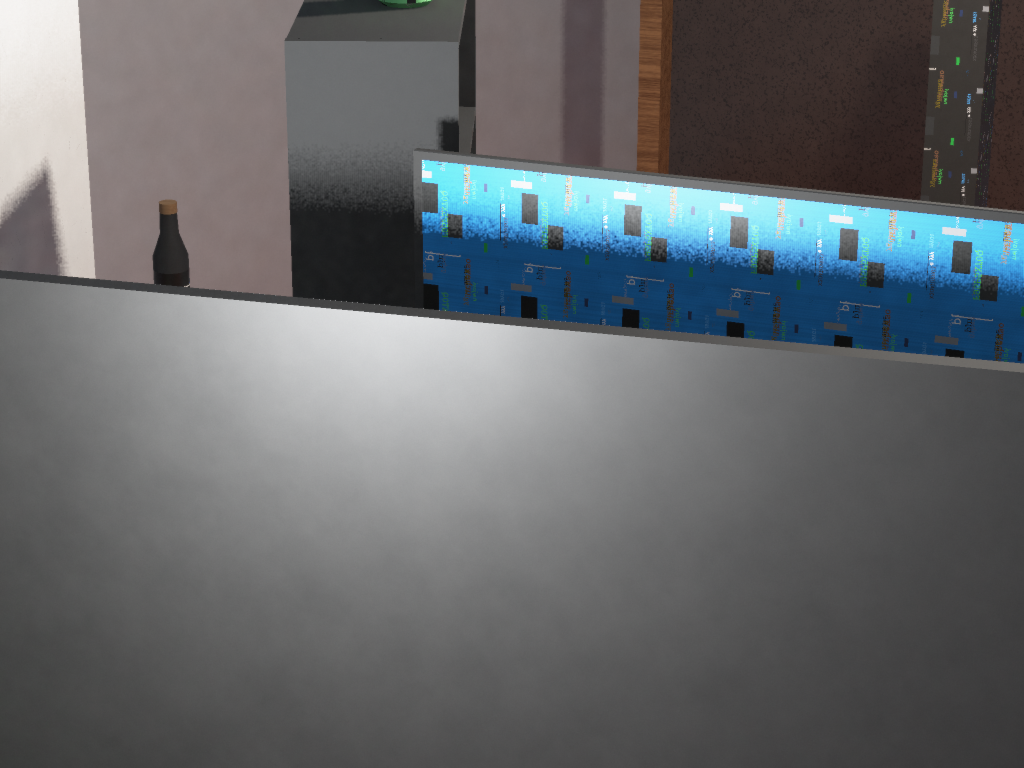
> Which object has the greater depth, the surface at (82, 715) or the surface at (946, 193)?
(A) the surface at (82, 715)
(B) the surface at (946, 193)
(B) the surface at (946, 193)
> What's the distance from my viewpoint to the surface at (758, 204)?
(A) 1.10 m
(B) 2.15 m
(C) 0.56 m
(B) 2.15 m
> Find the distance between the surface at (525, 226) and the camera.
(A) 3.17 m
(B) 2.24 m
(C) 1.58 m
(B) 2.24 m
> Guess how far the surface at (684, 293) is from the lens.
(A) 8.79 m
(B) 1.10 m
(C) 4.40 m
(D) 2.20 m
(D) 2.20 m
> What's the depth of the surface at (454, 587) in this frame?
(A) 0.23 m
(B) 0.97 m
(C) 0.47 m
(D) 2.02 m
(D) 2.02 m
